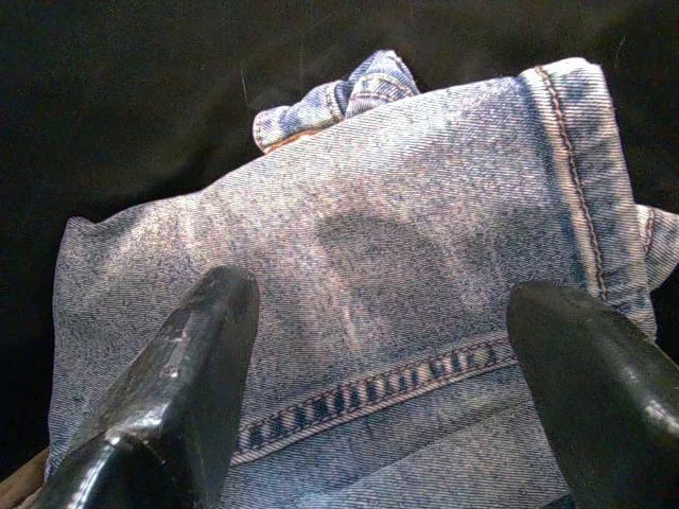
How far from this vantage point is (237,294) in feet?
0.31

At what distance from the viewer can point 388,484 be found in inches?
4.64

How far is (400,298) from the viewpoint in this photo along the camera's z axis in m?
0.12

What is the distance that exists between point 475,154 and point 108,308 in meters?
0.12

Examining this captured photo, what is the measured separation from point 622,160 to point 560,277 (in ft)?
0.10

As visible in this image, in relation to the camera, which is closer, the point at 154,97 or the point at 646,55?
the point at 646,55

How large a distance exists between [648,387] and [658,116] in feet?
0.26

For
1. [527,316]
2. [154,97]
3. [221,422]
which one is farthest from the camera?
[154,97]

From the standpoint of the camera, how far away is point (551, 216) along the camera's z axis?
4.09 inches

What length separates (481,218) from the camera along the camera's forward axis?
0.356 ft

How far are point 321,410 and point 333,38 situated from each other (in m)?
0.10

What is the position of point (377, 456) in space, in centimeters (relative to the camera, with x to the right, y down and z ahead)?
(0.9, 5.5, 12.2)

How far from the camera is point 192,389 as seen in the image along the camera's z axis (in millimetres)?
61

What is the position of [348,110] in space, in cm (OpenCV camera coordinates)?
(0.1, -3.9, 11.4)

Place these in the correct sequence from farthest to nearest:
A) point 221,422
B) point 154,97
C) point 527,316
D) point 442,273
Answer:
point 154,97 → point 442,273 → point 527,316 → point 221,422

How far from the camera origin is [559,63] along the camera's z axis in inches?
3.76

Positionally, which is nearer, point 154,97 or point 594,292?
point 594,292

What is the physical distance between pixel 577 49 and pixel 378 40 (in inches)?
1.99

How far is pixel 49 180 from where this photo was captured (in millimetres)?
152

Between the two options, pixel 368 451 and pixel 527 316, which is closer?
pixel 527 316

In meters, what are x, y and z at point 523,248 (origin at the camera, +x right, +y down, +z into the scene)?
(0.045, -0.003, 0.109)

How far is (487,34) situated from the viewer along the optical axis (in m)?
0.11

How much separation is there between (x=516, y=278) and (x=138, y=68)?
0.13m
